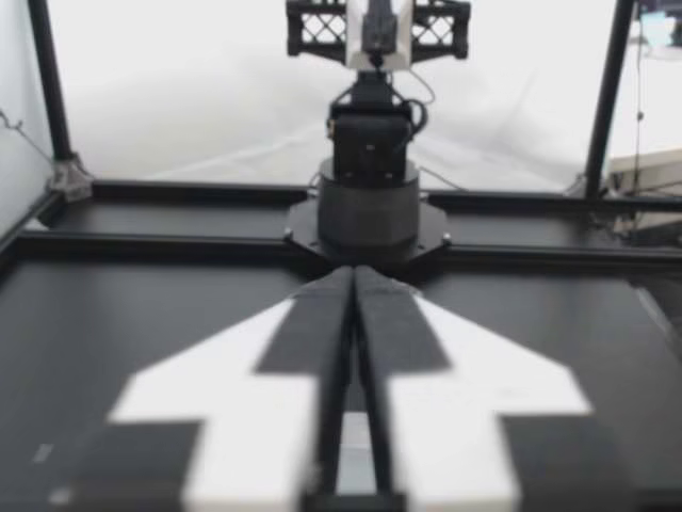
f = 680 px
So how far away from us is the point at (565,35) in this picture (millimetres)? 926mm
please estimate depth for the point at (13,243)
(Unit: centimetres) 79.1cm
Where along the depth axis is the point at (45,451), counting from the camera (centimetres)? 52.0cm
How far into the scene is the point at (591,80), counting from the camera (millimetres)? 936mm
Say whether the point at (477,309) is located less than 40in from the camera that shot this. Yes
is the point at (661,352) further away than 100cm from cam No
